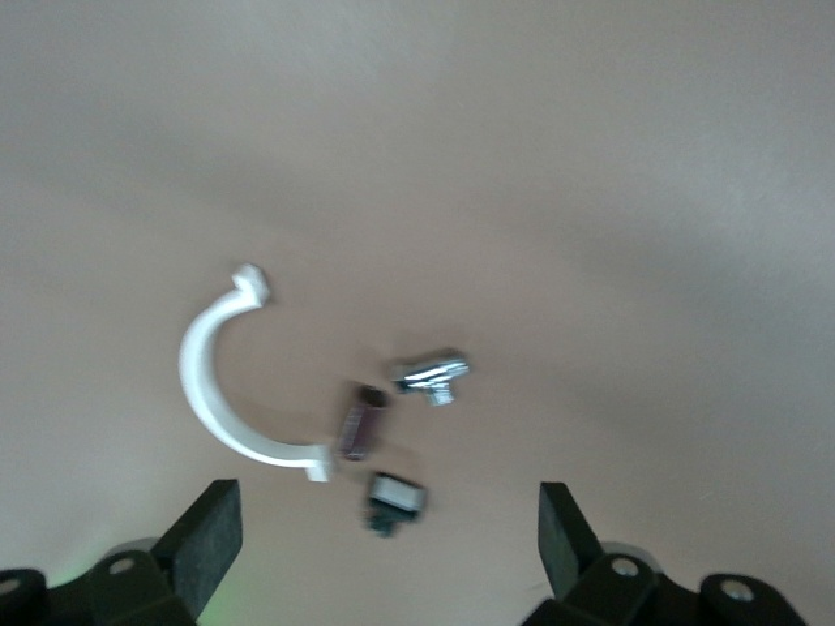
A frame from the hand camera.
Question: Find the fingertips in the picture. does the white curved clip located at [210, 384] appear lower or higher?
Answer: The white curved clip located at [210, 384] is higher in the picture.

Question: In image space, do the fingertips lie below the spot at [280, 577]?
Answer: No.

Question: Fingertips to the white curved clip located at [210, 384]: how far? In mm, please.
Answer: The distance from the fingertips to the white curved clip located at [210, 384] is 339 mm.

